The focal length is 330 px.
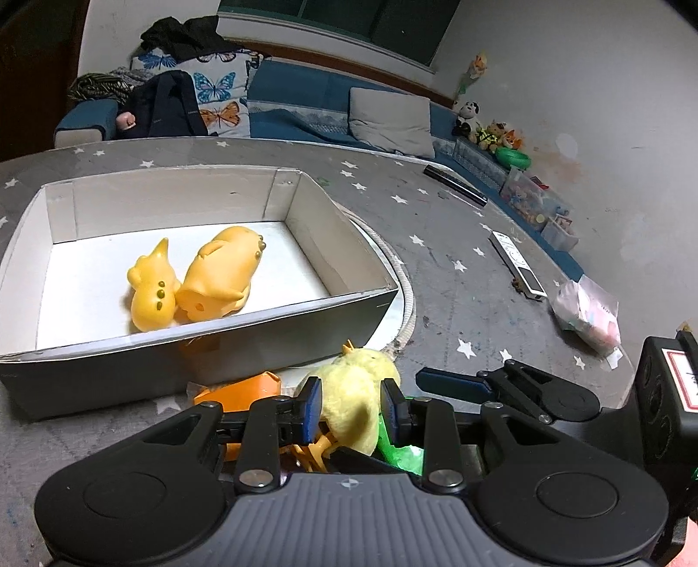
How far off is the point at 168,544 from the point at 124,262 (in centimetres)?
28.2

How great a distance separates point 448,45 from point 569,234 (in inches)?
84.27

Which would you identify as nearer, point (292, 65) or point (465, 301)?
point (465, 301)

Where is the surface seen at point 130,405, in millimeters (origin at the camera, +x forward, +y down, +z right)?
(173, 66, -149)

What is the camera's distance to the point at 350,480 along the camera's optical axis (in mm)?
61

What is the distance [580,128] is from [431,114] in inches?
44.00

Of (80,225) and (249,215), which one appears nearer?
(80,225)

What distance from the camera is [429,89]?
2.30 meters

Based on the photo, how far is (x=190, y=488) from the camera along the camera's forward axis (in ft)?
0.17

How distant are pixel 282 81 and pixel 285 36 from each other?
0.67 m

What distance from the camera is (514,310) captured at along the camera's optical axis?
412 millimetres

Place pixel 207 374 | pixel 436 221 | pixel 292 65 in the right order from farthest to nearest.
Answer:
1. pixel 292 65
2. pixel 436 221
3. pixel 207 374

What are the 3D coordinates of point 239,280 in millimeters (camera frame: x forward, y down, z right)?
(228, -20, -83)

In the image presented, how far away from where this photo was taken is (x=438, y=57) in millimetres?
2341

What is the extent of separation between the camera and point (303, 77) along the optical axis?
154.1 centimetres

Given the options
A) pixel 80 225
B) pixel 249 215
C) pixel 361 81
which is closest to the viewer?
pixel 80 225

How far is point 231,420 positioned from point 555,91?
264.9 cm

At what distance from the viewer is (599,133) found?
1.43m

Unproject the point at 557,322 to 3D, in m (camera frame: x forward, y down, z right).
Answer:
(0.441, 0.025, 0.328)

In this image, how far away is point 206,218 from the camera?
1.014ft

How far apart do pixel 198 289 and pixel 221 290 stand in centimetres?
1.7

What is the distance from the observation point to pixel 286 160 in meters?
0.50

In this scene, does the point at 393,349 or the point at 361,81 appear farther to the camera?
the point at 361,81
